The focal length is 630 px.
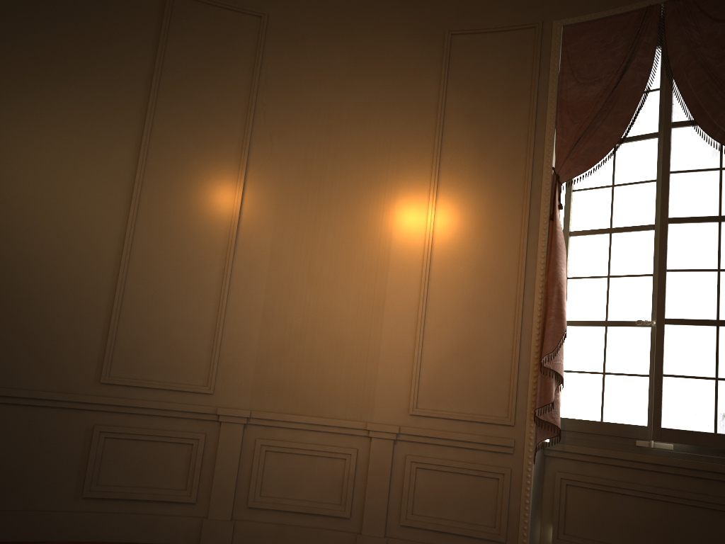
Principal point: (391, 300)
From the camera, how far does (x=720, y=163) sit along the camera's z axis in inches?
148

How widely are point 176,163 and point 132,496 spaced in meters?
2.23

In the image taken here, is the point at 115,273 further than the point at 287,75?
No

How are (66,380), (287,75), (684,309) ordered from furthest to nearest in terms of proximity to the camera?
(287,75) → (66,380) → (684,309)

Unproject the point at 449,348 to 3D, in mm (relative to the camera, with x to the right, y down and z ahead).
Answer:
(388, 317, 4220)

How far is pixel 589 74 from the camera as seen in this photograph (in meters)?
4.18

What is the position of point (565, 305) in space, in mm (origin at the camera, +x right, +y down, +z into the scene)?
(1081, 29, 3904)

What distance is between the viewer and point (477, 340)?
13.7 ft

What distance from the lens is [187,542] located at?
4047 mm

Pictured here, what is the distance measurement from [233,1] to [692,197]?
347cm

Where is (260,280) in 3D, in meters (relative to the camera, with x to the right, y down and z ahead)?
(-0.92, -0.14, 4.38)

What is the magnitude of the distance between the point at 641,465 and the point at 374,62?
3.32 meters

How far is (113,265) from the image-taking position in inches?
163

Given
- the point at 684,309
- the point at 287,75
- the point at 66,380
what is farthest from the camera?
the point at 287,75

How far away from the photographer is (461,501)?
4018 mm

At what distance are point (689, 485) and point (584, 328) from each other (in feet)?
3.66

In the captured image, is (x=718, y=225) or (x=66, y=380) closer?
(x=718, y=225)

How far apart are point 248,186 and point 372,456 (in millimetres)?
2069

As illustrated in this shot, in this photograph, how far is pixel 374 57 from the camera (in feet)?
15.4

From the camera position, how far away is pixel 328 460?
166 inches

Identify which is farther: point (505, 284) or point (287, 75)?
point (287, 75)

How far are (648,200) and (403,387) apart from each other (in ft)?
6.58

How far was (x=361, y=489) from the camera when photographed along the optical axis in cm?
417
